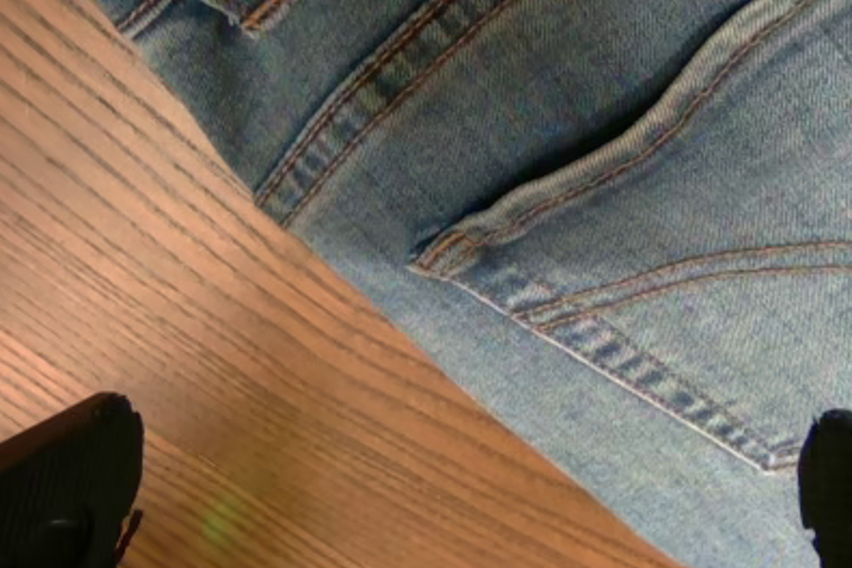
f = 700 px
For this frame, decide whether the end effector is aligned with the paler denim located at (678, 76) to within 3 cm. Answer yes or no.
no

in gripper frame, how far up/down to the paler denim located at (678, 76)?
Move the gripper 1.3 in up.

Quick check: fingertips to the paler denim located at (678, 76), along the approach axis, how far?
Estimated 2.2 in.

